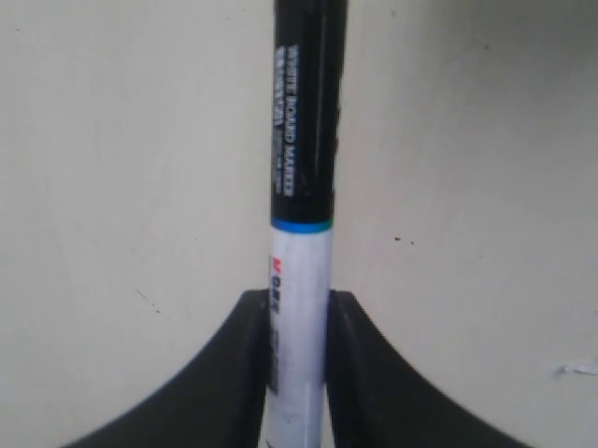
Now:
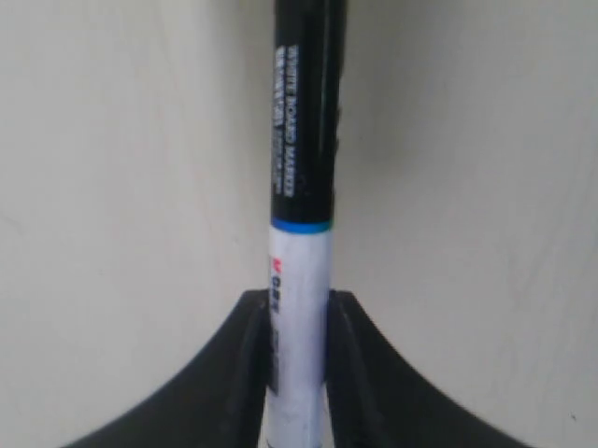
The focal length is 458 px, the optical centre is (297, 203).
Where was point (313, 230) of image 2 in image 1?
moved
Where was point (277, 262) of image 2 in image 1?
moved
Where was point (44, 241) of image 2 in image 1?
out of view
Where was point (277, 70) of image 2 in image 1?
moved
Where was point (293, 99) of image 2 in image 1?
moved
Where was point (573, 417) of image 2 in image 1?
out of view
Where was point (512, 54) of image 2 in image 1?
out of view
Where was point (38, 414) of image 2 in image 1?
[133, 169]
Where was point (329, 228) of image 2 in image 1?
moved
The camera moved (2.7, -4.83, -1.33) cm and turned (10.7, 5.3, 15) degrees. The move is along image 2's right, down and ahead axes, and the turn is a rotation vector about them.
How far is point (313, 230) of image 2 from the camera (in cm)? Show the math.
Match in image 1: it moved, so can't triangulate
Estimated depth ≈ 9.6 cm
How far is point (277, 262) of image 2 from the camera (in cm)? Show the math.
Match in image 1: it moved, so can't triangulate
Estimated depth ≈ 10.0 cm
